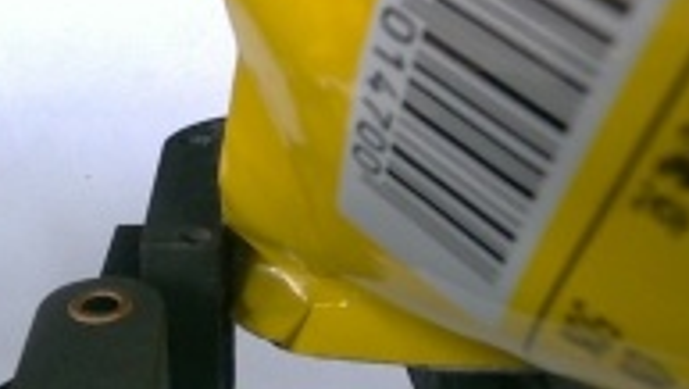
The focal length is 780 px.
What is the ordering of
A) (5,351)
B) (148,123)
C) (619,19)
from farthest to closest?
(148,123) → (5,351) → (619,19)

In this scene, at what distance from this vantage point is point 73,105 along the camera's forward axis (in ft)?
0.960

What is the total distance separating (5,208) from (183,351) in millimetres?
210

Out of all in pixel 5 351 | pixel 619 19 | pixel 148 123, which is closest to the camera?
pixel 619 19

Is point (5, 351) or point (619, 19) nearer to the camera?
point (619, 19)

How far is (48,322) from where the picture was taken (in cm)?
6.9

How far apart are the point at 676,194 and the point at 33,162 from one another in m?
0.257

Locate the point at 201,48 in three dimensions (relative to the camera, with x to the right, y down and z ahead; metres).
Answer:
(-0.057, -0.059, 0.304)

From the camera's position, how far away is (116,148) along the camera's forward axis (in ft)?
0.907

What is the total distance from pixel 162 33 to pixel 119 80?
29 millimetres

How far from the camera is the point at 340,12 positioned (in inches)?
2.95

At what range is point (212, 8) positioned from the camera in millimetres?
320

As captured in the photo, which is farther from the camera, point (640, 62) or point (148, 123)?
point (148, 123)

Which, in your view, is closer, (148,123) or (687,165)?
(687,165)

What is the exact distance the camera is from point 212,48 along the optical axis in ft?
0.996

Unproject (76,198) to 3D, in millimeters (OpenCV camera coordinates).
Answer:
(-94, 1, 263)

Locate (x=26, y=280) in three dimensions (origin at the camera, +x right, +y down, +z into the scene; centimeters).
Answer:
(-10.3, 2.8, 24.4)

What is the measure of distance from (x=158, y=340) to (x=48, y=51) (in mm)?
280

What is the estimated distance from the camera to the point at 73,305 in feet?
0.236

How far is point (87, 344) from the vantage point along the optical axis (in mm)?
67

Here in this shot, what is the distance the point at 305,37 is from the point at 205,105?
8.37 inches

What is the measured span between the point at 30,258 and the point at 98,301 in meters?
0.193

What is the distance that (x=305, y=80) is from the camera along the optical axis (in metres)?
0.073
